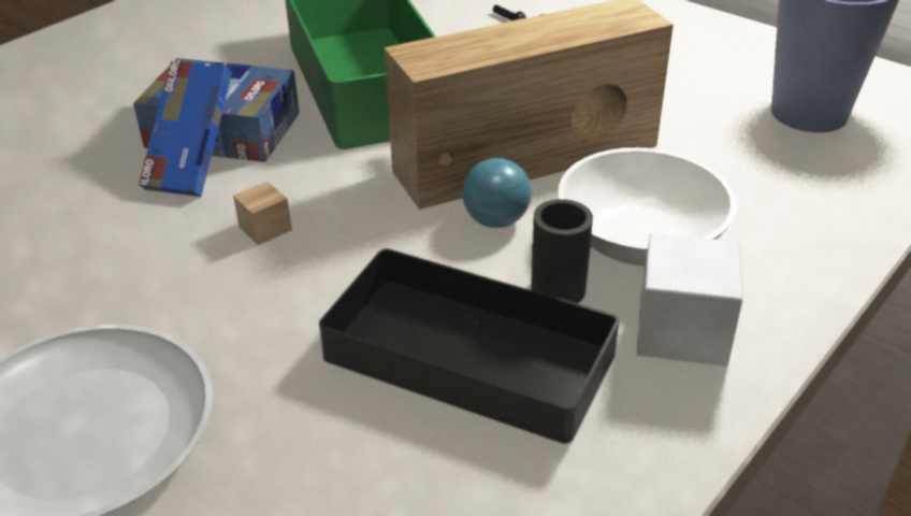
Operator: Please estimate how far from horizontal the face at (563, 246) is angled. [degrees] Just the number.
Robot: 90
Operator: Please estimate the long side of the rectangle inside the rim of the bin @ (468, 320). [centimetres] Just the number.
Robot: 14.3
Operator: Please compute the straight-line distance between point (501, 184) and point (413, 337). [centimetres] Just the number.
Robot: 11.5
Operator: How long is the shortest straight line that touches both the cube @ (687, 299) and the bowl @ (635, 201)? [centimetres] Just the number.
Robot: 0.5
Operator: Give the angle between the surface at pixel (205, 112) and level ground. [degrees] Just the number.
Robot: 37
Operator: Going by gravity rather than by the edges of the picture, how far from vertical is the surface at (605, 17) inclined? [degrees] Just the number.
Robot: 90
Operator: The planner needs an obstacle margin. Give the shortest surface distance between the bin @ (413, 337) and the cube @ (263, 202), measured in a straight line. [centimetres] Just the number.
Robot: 8.2
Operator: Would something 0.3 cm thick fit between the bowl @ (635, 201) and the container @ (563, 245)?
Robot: yes
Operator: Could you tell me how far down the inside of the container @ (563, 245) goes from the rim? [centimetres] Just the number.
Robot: 5.2
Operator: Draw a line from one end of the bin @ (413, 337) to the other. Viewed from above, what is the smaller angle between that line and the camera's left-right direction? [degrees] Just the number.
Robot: 25
